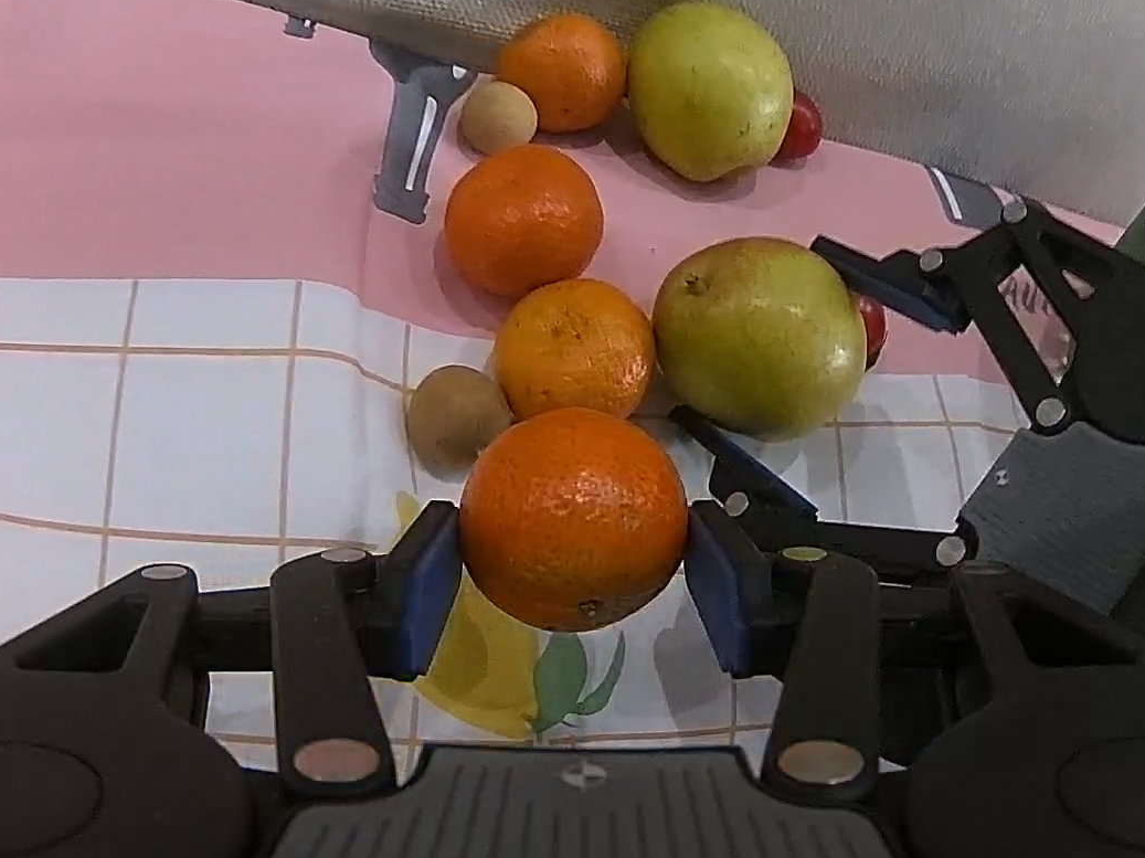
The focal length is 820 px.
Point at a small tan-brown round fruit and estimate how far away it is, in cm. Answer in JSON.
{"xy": [457, 408], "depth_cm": 21.4}
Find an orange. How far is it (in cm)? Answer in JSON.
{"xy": [574, 507], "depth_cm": 12.6}
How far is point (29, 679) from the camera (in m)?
0.061
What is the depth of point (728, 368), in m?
0.233
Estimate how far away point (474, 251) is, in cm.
24.3
